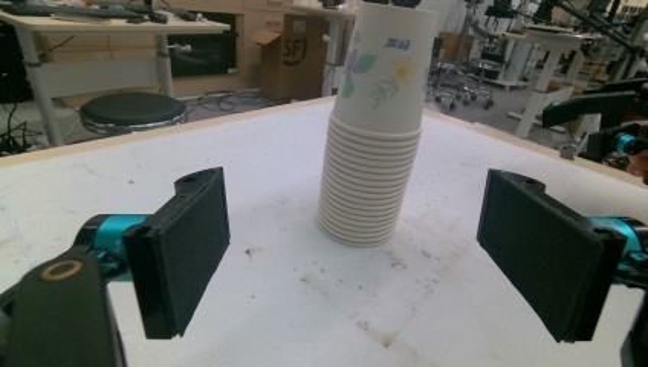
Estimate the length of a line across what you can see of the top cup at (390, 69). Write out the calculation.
Physical size: about 5.6 cm
Edges: (346, 62), (427, 76)
Size in the image = sqrt((427 - 346)^2 + (76 - 62)^2) = 82 px
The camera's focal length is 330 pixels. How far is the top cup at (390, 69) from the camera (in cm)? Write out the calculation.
Distance = focal length * physical size / size in the image = 330 * 5.6 / 82 = 22.5 cm
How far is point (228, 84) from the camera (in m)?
2.790
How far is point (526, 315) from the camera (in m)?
0.232
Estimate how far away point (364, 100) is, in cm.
22.4
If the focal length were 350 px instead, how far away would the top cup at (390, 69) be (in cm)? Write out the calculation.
Distance = focal length * physical size / size in the image = 350 * 5.6 / 82 = 23.9 cm
